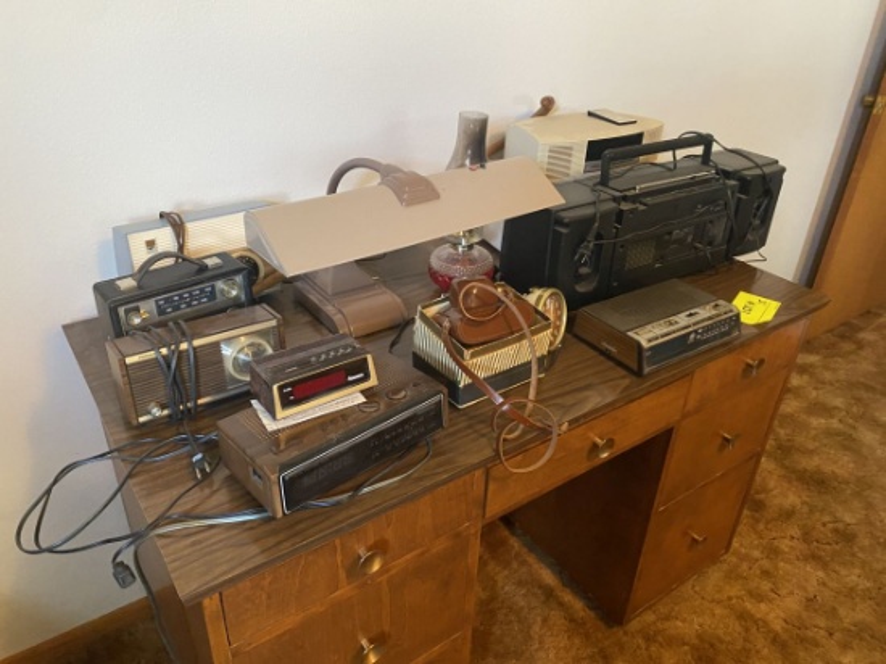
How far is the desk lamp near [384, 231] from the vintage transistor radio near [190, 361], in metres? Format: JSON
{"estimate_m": 0.33}

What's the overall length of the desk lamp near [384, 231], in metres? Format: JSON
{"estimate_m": 0.42}

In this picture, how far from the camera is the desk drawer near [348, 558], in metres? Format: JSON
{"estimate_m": 1.40}

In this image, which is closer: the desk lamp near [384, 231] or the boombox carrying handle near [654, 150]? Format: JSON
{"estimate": "desk lamp"}

